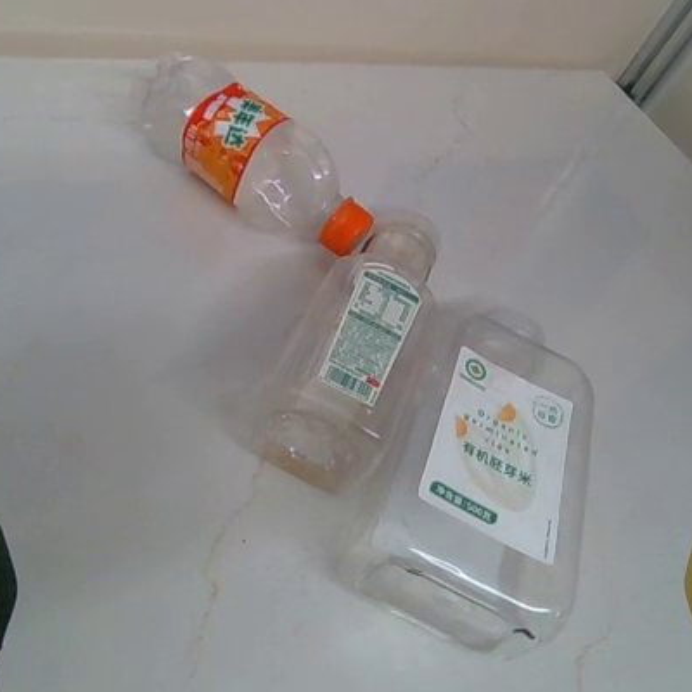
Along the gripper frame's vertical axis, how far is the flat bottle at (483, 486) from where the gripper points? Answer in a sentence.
The TCP, moving up or down in gripper coordinates to center on the flat bottle at (483, 486), needs to go 11.5 cm down.
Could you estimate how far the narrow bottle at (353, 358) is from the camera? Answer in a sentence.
The narrow bottle at (353, 358) sits 29.1 cm from the camera.
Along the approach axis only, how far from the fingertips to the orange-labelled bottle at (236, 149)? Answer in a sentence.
Along the tool axis, the orange-labelled bottle at (236, 149) sits beyond the tool tip by 29.6 cm.
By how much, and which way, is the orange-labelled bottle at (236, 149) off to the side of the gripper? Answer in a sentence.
The TCP must translate sideways to align with the orange-labelled bottle at (236, 149), by 5.8 cm to the left.
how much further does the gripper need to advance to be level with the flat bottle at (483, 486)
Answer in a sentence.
The axial distance from the jaws to the flat bottle at (483, 486) is 14.8 cm.
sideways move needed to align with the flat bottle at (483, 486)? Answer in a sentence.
I need to move sideways to line up with the flat bottle at (483, 486), and the move is 5.7 cm to the right.
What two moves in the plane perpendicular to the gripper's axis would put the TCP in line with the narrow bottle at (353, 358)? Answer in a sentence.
The in-plane displacement from the gripper axis to the narrow bottle at (353, 358) amounts to 0.4 cm to the right and 7.5 cm down.
